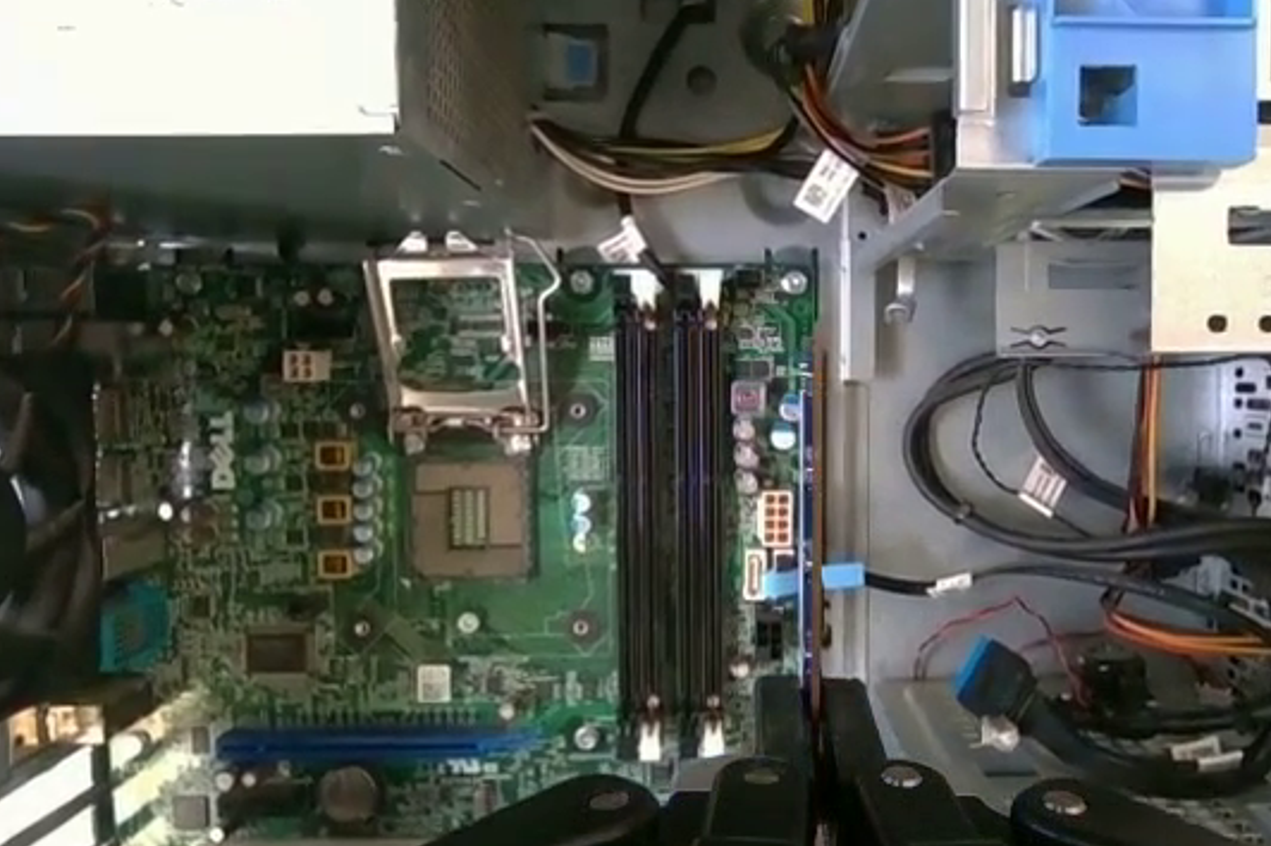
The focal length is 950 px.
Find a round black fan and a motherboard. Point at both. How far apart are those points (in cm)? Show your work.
Round black fan: at (41, 560), depth: about 25.4 cm
Motherboard: at (414, 617), depth: about 32.6 cm
Offset in the image plane: about 8.3 cm
Depth offset = 32.6 - 25.4 = 7.2 cm
Straight-line distance = sqrt(offset in the image plane^2 + depth offset^2) = sqrt(8.3^2 + 7.2^2) = 11.0 cm
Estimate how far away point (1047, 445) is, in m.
0.309
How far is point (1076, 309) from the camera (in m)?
0.284
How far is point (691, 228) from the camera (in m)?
0.331
